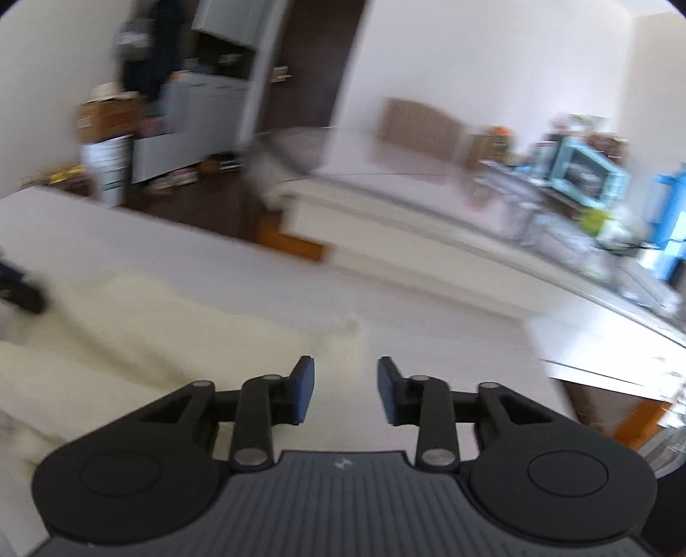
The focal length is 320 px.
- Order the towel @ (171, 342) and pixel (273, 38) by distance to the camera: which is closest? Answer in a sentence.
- When the towel @ (171, 342) and pixel (273, 38) are compared by distance to the camera, the closer is the towel @ (171, 342).
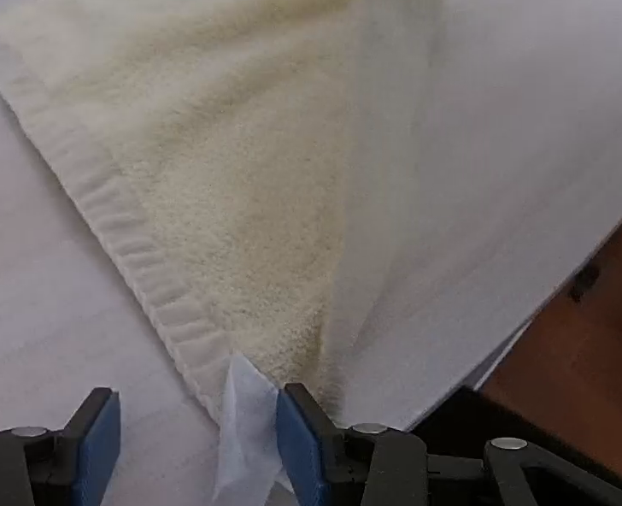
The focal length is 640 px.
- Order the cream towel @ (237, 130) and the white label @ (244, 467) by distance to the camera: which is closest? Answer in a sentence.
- When the cream towel @ (237, 130) and the white label @ (244, 467) are compared by distance to the camera, the closer is the white label.
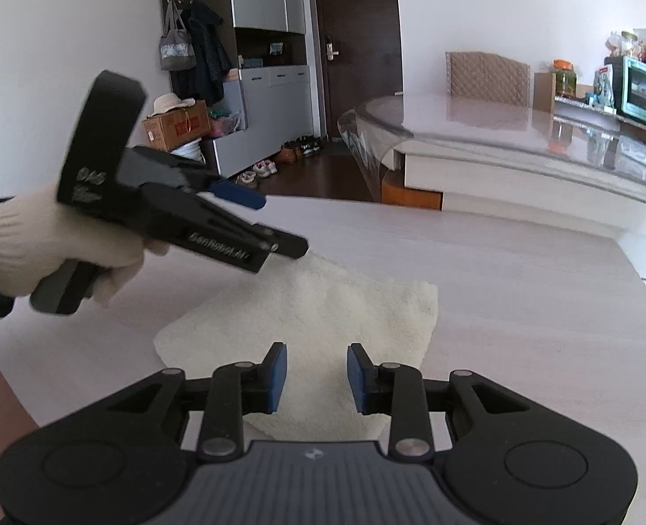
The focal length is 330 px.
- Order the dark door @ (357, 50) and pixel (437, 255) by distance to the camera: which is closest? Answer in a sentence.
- When the dark door @ (357, 50) and pixel (437, 255) are compared by distance to the camera, the closer is pixel (437, 255).
